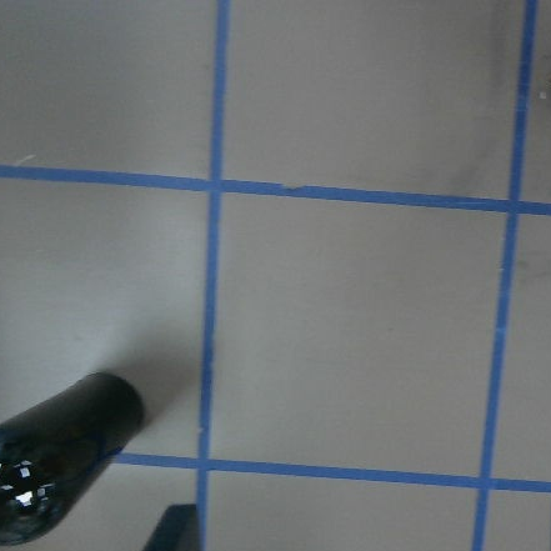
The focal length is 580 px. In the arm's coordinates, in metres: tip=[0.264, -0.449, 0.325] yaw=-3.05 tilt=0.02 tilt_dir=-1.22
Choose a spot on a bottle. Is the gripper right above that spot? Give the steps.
Bottle: at (19, 475)
Going straight down, the gripper lands at: (346, 341)
Error right in the picture ≈ -0.192 m
Error up in the picture ≈ -0.050 m
Picture right, in the arm's axes = (cos(yaw), sin(yaw)) = (cos(-3.05), sin(-3.05)) = (-0.996, -0.091)
Picture up, in the arm's axes = (-sin(yaw), cos(yaw)) = (0.091, -0.996)
Move = error right * picture right + error up * picture up = -0.192 * (-0.996, -0.091) + (-0.050) * (0.091, -0.996) = (0.187, 0.067) m
Target = tip + move = (0.264, -0.449) + (0.187, 0.067) = (0.451, -0.382) m
Length of the move = sqrt(0.187^2 + 0.067^2) = 0.199 m
Lined up (within 0.02 m)? 0.199 >= 0.02, so no
